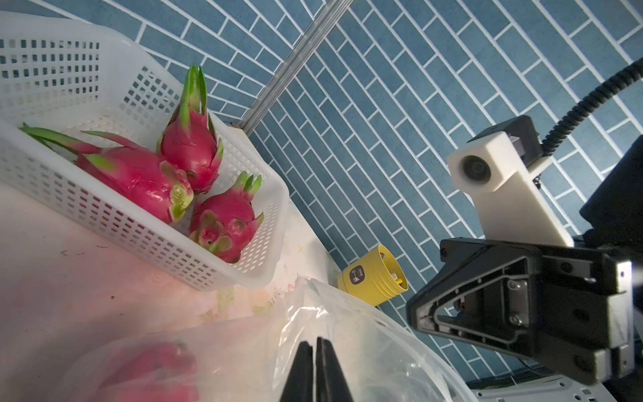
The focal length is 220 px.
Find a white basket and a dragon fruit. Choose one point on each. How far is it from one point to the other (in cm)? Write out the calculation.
White basket: pixel (81, 80), depth ~ 30.9 cm
Dragon fruit: pixel (224, 223), depth ~ 29.6 cm
Gap in the image plane ~ 27.4 cm
Depth gap = 30.9 - 29.6 = 1.3 cm
Distance = sqrt(gap in the image plane**2 + depth gap**2) = sqrt(27.4**2 + 1.3**2) = 27.4 cm
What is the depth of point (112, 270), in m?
0.26
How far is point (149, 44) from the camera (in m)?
0.38
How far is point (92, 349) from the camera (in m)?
0.21
